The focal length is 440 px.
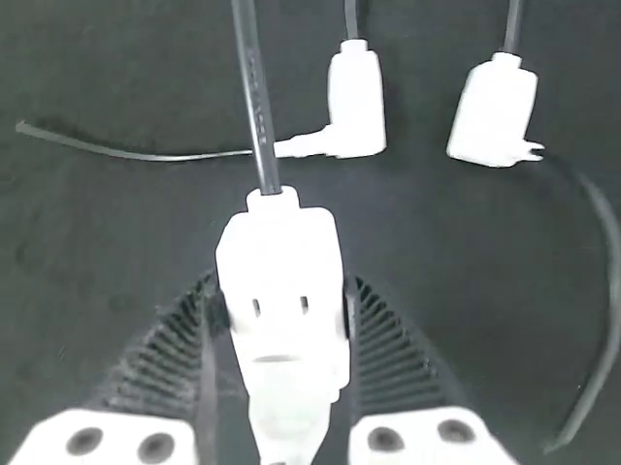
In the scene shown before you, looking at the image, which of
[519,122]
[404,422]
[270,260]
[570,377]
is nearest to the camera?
[404,422]

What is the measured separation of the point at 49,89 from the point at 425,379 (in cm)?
23.3

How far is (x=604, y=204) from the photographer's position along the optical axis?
241 mm

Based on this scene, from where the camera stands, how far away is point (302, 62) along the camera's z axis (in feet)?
0.759

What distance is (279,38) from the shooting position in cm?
22.9

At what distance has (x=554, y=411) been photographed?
26.4cm

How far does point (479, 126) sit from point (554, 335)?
0.132m

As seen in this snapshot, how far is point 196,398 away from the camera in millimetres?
84

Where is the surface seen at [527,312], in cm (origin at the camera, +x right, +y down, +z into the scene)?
(12.8, 5.0, 25.4)

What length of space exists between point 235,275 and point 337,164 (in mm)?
137

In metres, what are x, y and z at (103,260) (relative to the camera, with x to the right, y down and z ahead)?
(-0.110, 0.019, 0.242)

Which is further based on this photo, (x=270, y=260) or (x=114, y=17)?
(x=114, y=17)

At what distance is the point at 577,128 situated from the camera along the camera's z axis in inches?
9.38

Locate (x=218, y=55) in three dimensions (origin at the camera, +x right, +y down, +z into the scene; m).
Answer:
(-0.045, -0.088, 0.229)

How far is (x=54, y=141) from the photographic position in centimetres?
23.3

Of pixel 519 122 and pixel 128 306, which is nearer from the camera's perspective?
pixel 519 122

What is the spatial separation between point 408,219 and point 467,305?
2.41 inches

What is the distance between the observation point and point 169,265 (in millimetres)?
243

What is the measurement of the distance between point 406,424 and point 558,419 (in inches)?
9.66

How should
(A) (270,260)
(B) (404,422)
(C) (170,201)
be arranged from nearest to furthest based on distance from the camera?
1. (B) (404,422)
2. (A) (270,260)
3. (C) (170,201)

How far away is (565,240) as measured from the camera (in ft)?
0.814

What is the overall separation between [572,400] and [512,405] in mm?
36
